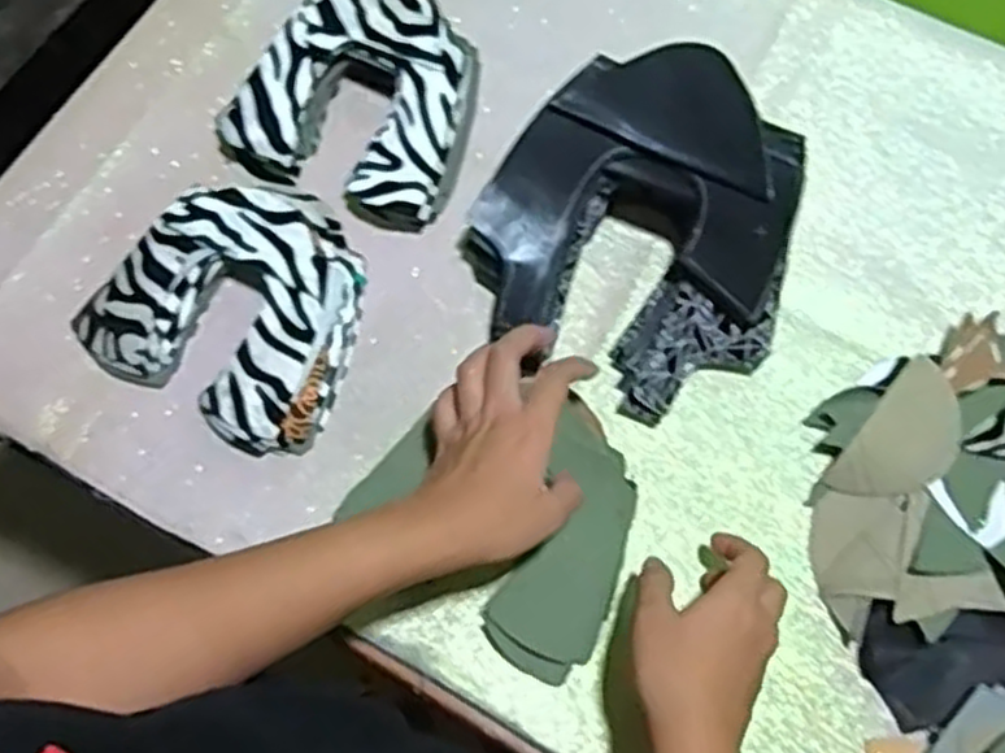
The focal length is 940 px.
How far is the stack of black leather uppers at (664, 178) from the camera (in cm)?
58.6
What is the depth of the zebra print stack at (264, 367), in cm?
61.4
